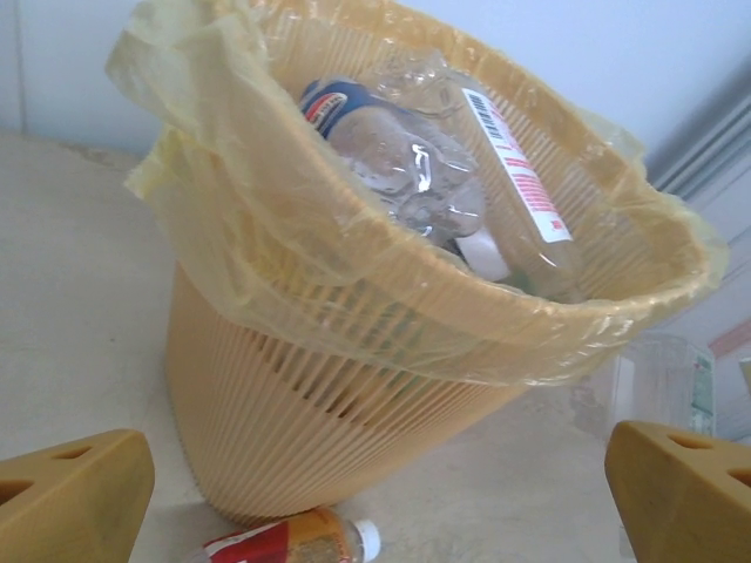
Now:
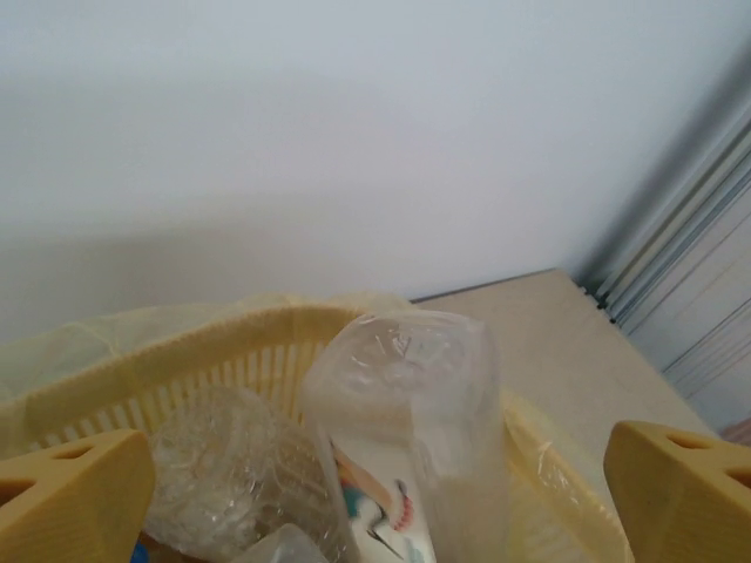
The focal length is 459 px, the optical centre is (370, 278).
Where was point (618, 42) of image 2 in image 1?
[645, 37]
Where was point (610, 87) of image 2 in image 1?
[630, 73]
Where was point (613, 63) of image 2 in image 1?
[636, 53]
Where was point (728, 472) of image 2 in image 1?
on the gripper
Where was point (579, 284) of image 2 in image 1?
hidden
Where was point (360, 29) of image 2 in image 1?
out of view
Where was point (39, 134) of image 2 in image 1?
out of view
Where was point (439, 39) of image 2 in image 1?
out of view
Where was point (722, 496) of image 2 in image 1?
on the gripper
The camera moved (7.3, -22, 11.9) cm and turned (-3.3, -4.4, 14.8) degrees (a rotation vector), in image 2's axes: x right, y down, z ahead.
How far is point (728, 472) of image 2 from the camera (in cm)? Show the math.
In image 1: it moves with the camera, so can't triangulate
Depth by eye ≈ 6.7 cm
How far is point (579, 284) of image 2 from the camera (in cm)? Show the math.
In image 1: hidden, so can't triangulate
Depth by eye ≈ 79.7 cm
